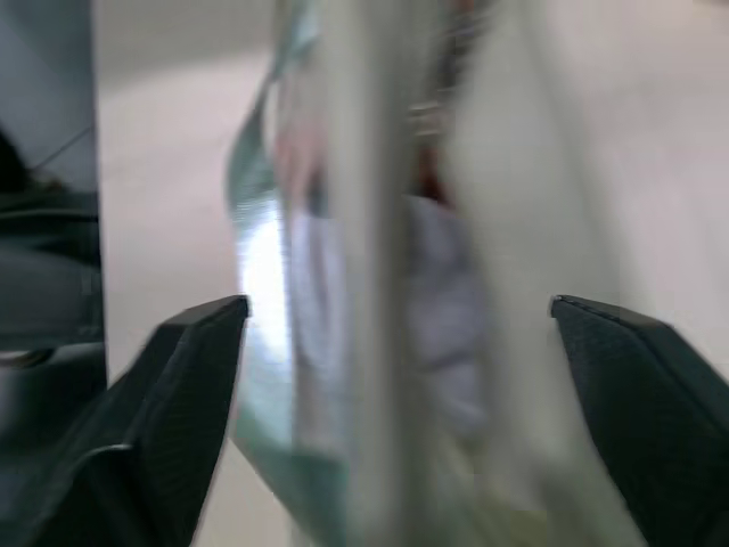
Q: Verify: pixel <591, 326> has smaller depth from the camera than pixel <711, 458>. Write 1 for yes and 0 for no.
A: 0
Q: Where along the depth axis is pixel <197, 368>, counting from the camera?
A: roughly 7.2 centimeters
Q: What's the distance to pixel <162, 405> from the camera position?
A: roughly 6.2 centimeters
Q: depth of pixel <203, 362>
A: roughly 7.5 centimeters
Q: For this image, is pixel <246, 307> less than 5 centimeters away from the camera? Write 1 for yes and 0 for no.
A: 0
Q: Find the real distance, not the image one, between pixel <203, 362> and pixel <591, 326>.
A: roughly 7.3 centimeters
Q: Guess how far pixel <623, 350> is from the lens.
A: roughly 7.7 centimeters
